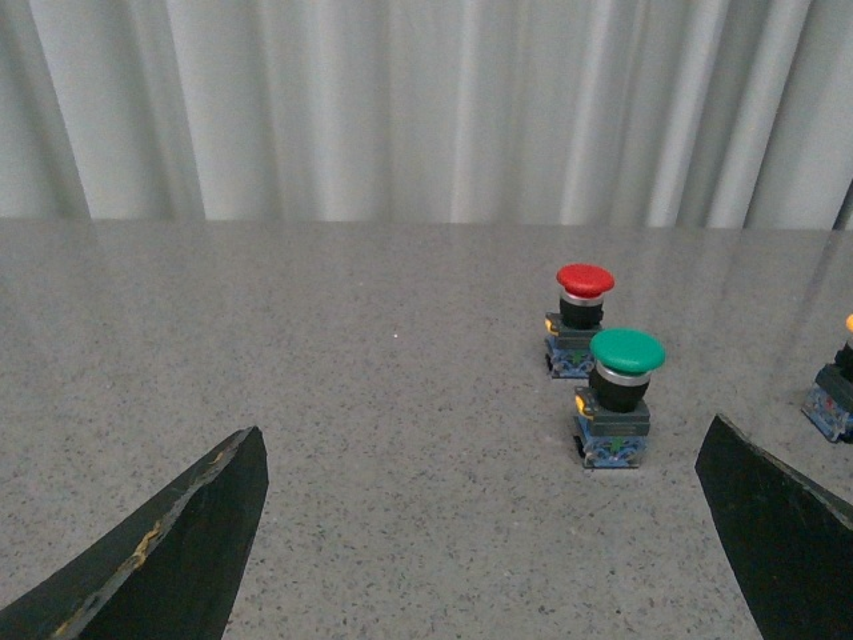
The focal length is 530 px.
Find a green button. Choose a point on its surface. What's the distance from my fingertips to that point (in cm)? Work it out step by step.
Where the fingertips would meet: at (472, 440), depth ≈ 10.2 cm
Green button: at (629, 352), depth ≈ 27.5 cm
Ahead = object depth − fingertip depth = 27.5 − 10.2 = 17.3 cm
Right of the fingertips ≈ 9.7 cm
Down from the fingertips ≈ -0.8 cm
Distance = √(ahead² + right² + down²) = √(17.3² + 9.7² + (-0.8)²) = 19.8 cm
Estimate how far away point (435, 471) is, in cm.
30.1
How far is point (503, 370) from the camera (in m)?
0.391
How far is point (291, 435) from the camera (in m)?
0.327
